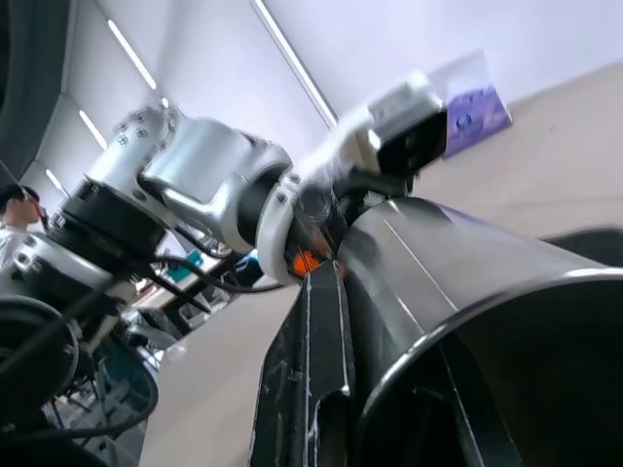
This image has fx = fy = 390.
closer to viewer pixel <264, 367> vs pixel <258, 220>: pixel <264, 367>
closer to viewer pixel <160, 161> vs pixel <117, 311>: pixel <160, 161>
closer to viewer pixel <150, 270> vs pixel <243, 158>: pixel <243, 158>
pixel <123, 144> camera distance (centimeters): 22
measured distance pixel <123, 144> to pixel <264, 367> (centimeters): 20
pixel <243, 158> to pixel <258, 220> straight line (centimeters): 4
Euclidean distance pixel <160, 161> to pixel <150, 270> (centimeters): 8
